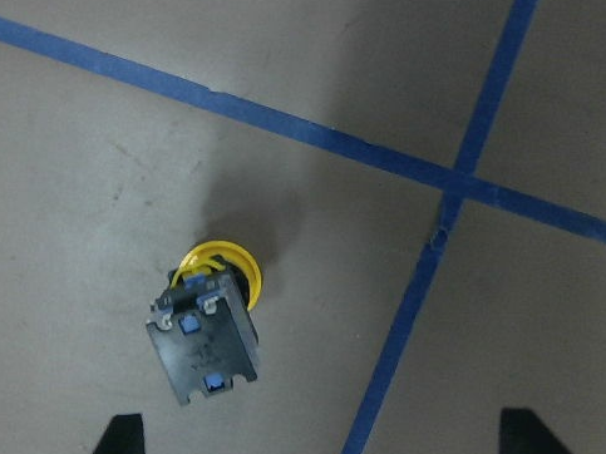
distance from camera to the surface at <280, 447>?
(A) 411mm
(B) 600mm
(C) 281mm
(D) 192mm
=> (C)
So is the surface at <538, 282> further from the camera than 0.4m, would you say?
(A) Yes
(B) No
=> (B)
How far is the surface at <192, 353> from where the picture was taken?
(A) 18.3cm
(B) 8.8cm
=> (A)
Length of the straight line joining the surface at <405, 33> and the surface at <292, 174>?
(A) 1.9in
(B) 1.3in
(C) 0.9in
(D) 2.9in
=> (D)
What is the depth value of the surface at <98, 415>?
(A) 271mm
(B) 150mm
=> (A)
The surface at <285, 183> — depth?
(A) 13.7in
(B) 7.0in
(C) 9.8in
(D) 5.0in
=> (C)
